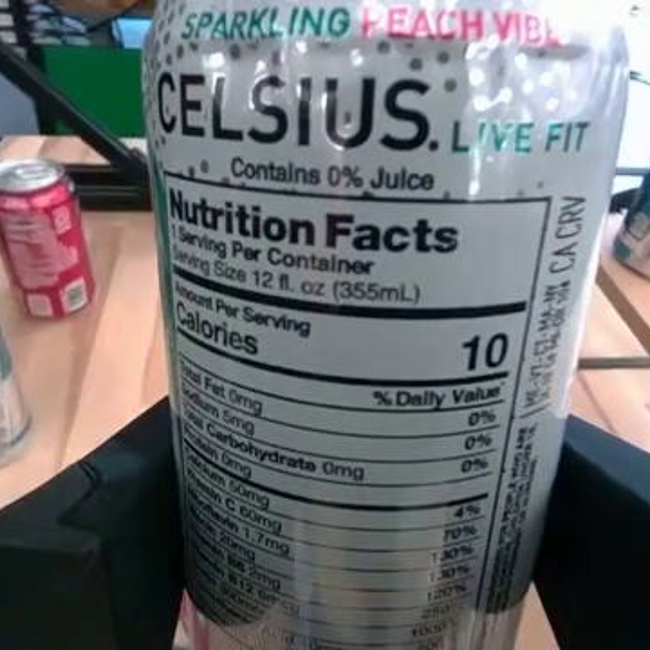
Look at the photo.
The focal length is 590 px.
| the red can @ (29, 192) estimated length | 12.5 cm |
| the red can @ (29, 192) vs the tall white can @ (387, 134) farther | the red can |
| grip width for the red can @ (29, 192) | 6.3 cm |
